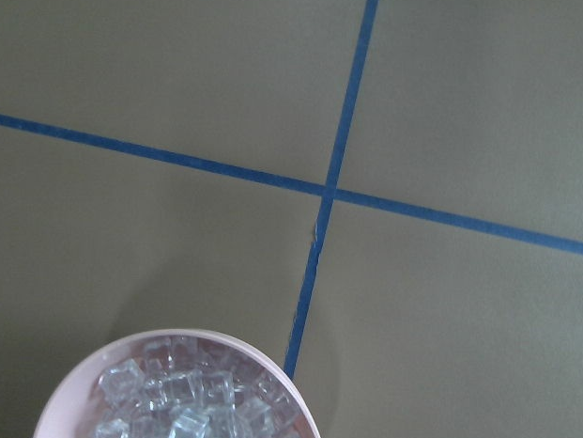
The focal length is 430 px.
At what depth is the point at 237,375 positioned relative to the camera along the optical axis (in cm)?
32.1

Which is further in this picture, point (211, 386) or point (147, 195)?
point (147, 195)

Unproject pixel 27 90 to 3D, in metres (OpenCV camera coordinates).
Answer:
(-0.246, -0.119, 0.402)

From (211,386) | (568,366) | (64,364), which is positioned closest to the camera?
(211,386)

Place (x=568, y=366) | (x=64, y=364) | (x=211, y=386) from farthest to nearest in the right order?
(x=64, y=364) > (x=568, y=366) > (x=211, y=386)

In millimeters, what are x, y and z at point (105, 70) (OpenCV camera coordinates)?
(-171, -136, 398)

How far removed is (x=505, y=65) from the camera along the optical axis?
375mm

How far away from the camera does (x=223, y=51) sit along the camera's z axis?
0.391m

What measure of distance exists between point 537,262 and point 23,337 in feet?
1.513

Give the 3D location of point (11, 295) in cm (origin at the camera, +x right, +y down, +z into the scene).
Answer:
(-25.7, 7.0, 39.8)

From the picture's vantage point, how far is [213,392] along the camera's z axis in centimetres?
32.1

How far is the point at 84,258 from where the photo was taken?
1.294 ft

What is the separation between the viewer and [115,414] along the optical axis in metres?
0.335

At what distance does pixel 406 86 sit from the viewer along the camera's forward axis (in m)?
0.380

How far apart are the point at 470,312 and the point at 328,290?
0.123m

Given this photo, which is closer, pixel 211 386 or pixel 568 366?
pixel 211 386

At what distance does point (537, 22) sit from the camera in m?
0.375

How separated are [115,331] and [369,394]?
0.758ft

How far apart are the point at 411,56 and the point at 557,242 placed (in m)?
0.202

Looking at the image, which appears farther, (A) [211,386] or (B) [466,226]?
(B) [466,226]

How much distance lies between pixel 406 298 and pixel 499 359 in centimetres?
9.4

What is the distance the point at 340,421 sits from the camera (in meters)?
0.375

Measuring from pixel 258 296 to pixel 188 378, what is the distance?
91 mm
